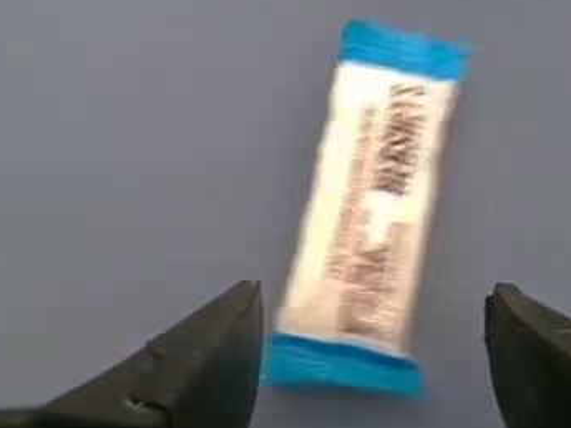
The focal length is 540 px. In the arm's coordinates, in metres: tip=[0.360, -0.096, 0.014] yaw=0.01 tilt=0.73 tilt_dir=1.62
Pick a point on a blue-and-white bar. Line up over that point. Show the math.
Blue-and-white bar: pixel (374, 208)
Going straight down, the gripper lands at: (377, 311)
Gap right in the picture ≈ 0.000 m
Gap up in the picture ≈ 0.025 m
Picture right, in the arm's axes = (cos(yaw), sin(yaw)) = (cos(0.01), sin(0.01)) = (1.000, 0.010)
Picture up, in the arm's axes = (-sin(yaw), cos(yaw)) = (-0.010, 1.000)
Move = gap right × picture right + gap up × picture up = 0.000 × (1.000, 0.010) + 0.025 × (-0.010, 1.000) = (0.000, 0.025) m
Target = tip + move = (0.360, -0.096) + (0.000, 0.025) = (0.360, -0.071) m
Length of the move = √(0.000² + 0.025²) = 0.025 m
Lined up before moving (within 0.02 m)? 0.025 ≥ 0.02, so no
